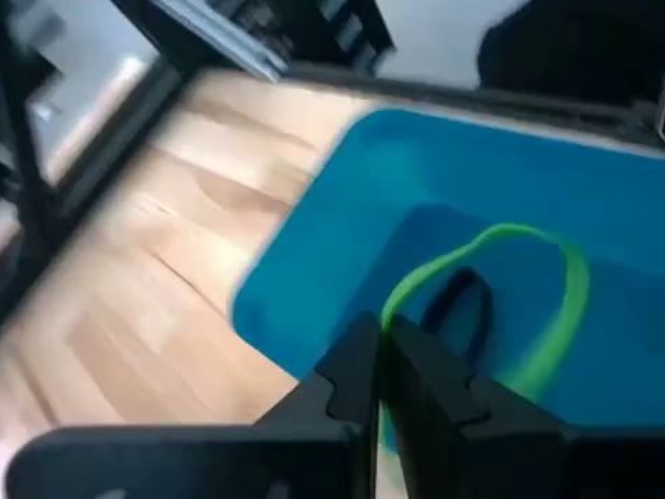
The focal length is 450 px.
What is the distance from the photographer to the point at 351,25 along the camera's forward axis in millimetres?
558

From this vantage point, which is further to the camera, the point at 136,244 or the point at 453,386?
the point at 136,244

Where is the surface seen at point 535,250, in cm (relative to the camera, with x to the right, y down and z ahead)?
(9.9, 0.0, 21.6)

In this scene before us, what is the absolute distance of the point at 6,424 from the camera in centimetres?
34.7

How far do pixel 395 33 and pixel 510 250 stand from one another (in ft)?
1.738

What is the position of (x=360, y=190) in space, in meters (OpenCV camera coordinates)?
(0.015, -0.031, 0.234)

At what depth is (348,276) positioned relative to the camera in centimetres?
24.5

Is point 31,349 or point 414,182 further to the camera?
point 31,349

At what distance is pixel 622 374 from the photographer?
0.175 metres

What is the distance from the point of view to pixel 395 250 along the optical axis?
253 mm

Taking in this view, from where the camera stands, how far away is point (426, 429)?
7.0 centimetres

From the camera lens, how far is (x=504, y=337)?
0.667 feet

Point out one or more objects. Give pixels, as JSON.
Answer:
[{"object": "green rubber band", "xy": [545, 298]}, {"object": "dark band", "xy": [462, 308]}]

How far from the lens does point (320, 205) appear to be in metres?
0.218

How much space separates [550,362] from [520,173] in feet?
0.270

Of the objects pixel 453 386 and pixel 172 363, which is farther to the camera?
pixel 172 363

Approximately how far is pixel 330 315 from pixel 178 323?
126 mm
